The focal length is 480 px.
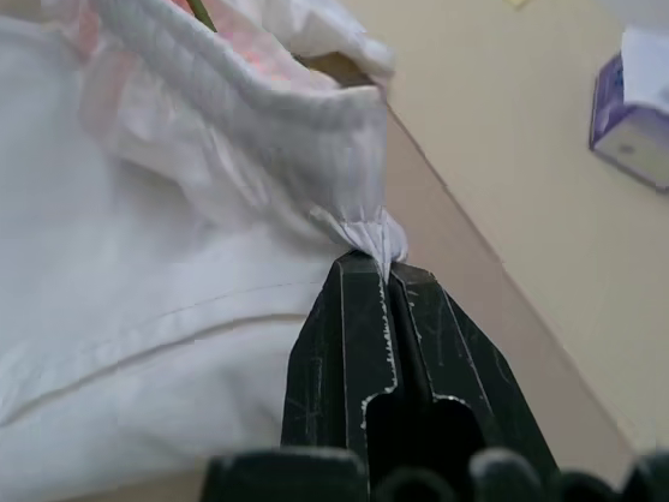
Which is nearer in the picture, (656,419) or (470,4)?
(656,419)

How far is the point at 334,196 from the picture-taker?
0.289ft

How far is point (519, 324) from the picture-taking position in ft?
1.072

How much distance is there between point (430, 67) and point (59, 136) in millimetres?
296

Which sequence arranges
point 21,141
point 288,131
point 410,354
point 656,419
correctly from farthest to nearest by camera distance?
point 656,419 > point 21,141 > point 288,131 > point 410,354

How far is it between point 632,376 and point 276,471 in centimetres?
37.1

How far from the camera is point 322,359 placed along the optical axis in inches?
2.52

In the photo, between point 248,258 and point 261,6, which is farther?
point 261,6

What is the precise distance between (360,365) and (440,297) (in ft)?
0.061

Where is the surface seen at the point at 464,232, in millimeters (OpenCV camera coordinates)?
(94, -14, 345)

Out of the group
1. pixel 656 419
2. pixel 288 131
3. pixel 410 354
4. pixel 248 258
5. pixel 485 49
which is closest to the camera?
pixel 410 354

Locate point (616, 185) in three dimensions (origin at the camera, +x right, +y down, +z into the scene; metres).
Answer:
(0.259, -0.060, 0.428)

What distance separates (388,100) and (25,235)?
0.864ft

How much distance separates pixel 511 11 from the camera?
0.493 meters

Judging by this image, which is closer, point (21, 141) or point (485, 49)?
point (21, 141)

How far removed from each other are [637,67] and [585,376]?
28.6 centimetres

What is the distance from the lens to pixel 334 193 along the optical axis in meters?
0.088

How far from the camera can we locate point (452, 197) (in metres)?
0.354

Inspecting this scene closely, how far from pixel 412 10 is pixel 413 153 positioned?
0.167m

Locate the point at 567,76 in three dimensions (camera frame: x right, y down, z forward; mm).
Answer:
(238, -179, 476)

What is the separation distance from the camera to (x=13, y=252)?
21.3 cm

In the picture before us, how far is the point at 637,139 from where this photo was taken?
0.414 meters

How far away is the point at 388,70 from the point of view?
352 mm
